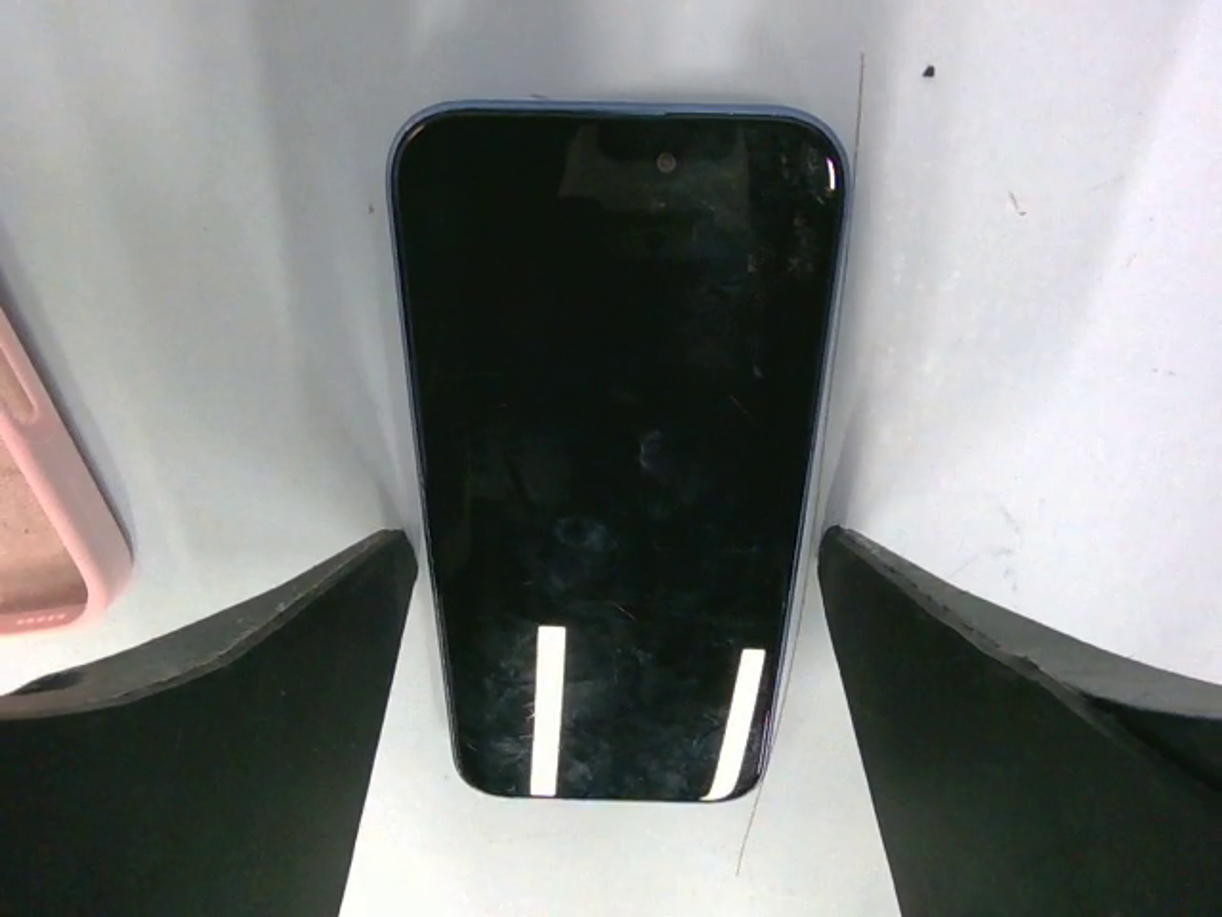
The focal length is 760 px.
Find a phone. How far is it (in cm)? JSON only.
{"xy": [617, 268], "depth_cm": 12.6}
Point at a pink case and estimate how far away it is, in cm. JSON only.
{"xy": [58, 583], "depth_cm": 16.1}
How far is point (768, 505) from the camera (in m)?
0.145
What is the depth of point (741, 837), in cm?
19.6
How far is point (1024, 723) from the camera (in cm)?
7.5
